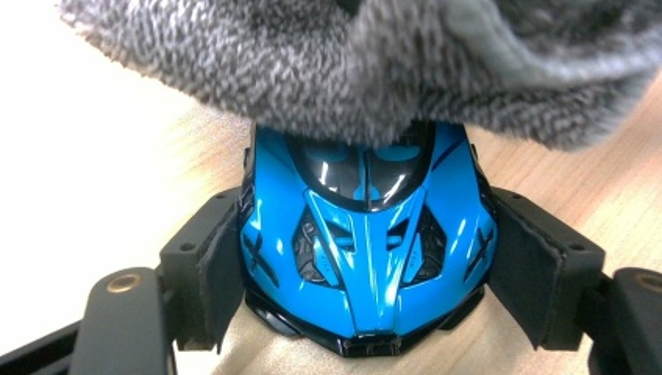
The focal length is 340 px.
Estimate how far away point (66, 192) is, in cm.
11.6
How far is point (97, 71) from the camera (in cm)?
14.6
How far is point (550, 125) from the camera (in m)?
0.067
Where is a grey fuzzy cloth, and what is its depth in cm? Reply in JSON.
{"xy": [534, 69], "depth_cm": 6.0}
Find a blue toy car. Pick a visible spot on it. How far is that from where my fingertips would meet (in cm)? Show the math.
Where the fingertips would meet: pixel (362, 207), depth ~ 11.2 cm
Blue toy car: pixel (369, 222), depth ~ 7.6 cm
Ahead = object depth - fingertip depth = 7.6 - 11.2 = -3.6 cm
Right of the fingertips ~ -0.2 cm
Down from the fingertips ~ 0.1 cm
Straight-line distance = sqrt(ahead**2 + right**2 + down**2) = sqrt((-3.6)**2 + (-0.2)**2 + 0.1**2) = 3.6 cm
